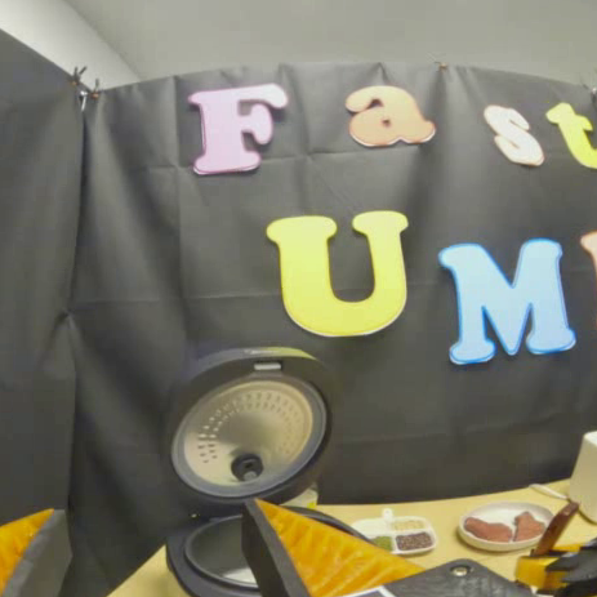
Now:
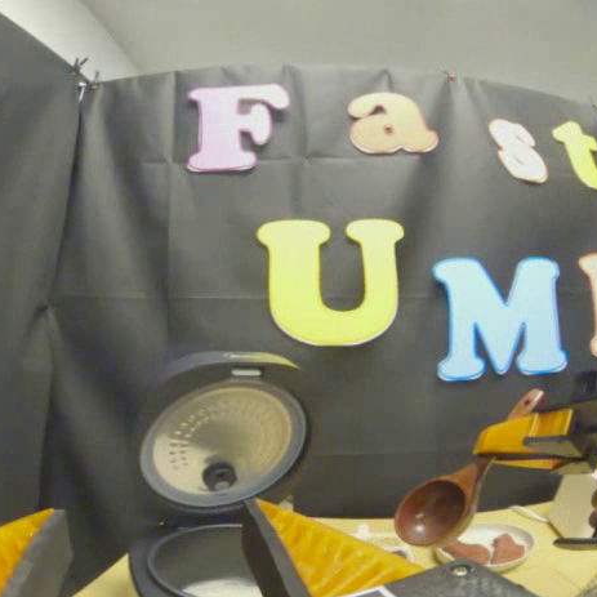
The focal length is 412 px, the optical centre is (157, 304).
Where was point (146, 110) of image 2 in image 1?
[149, 116]
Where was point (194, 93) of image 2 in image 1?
[194, 97]
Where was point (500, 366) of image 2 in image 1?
[511, 347]
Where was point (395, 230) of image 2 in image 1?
[399, 220]
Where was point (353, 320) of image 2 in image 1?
[365, 310]
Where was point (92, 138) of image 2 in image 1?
[98, 147]
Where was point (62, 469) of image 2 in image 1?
[91, 470]
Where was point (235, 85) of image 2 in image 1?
[234, 87]
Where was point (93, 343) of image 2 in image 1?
[114, 347]
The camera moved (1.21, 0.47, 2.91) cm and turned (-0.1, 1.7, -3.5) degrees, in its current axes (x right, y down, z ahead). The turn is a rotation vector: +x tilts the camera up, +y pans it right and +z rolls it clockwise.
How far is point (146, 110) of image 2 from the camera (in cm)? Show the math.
Same point in image 1: (149, 116)
Lens distortion: too large to triangulate
Estimated depth ≈ 119.8 cm
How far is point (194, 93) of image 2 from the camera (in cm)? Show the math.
Same point in image 1: (194, 97)
Lens distortion: too large to triangulate
Estimated depth ≈ 116.2 cm
